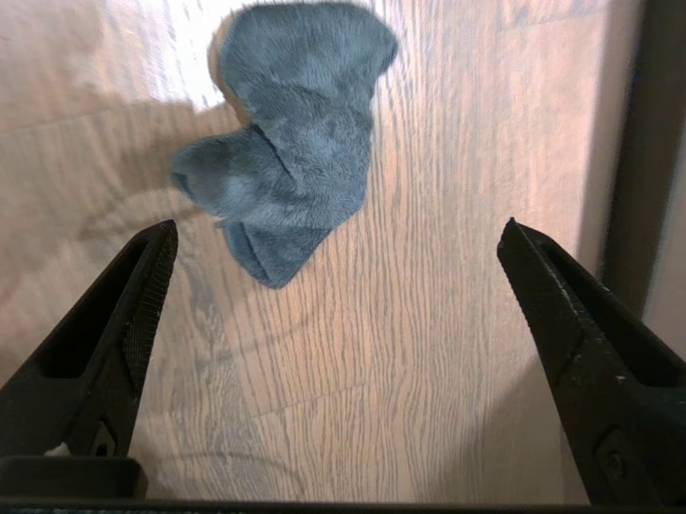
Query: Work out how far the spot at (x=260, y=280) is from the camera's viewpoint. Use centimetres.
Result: approx. 35.9 cm
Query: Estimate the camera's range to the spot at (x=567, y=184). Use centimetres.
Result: approx. 45.0 cm
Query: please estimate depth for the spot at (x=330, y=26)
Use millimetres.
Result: approx. 293 mm
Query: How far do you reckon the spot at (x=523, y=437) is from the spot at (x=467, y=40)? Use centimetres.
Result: approx. 47.7 cm
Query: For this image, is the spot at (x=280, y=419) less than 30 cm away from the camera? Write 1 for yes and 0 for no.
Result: 0
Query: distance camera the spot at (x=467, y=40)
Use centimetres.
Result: approx. 35.7 cm
